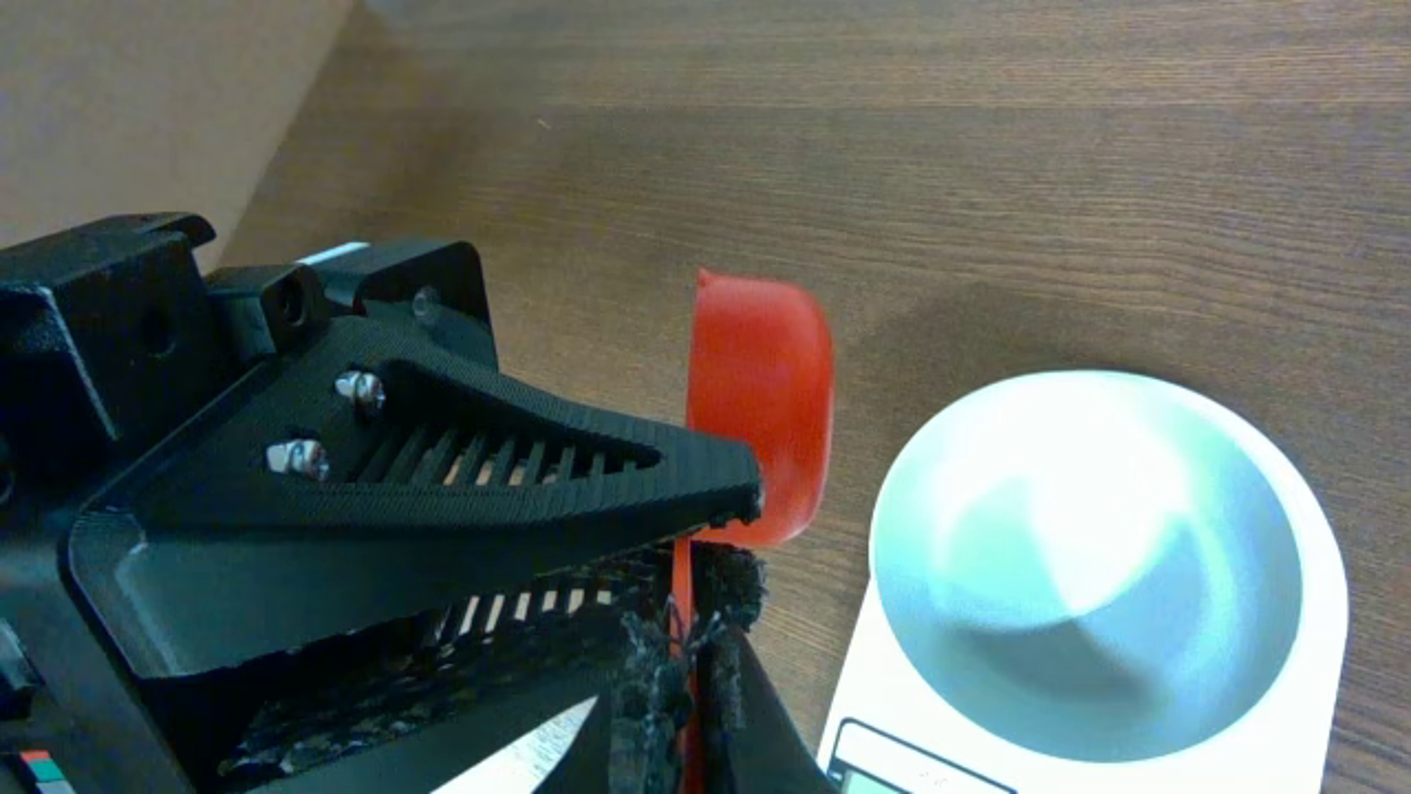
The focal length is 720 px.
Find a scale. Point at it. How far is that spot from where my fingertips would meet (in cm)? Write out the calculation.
Where the fingertips would meet: pixel (697, 658), depth ≈ 9.5 cm
Scale: pixel (1094, 651), depth ≈ 24.4 cm
Ahead = object depth − fingertip depth = 24.4 − 9.5 = 14.9 cm
Right of the fingertips ≈ 13.6 cm
Down from the fingertips ≈ 5.3 cm
Straight-line distance = √(ahead² + right² + down²) = √(14.9² + 13.6² + 5.3²) = 20.9 cm
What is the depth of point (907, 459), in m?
0.253
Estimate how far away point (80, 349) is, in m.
0.087
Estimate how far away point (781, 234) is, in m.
0.419
